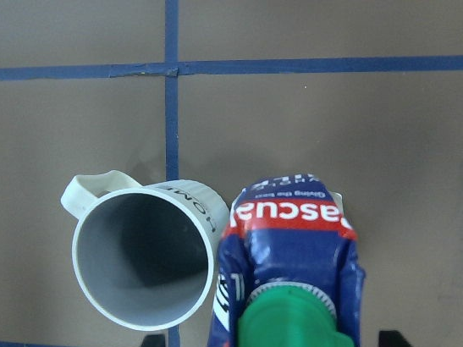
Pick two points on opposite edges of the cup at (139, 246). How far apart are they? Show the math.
Actual span ≈ 8.0 cm
Edges: (129, 327), (147, 185)
Span in the image = √((147 - 129)² + (327 - 185)²) = 143 px
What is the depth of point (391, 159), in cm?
28.5
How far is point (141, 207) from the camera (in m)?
0.29
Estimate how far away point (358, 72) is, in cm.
27.9
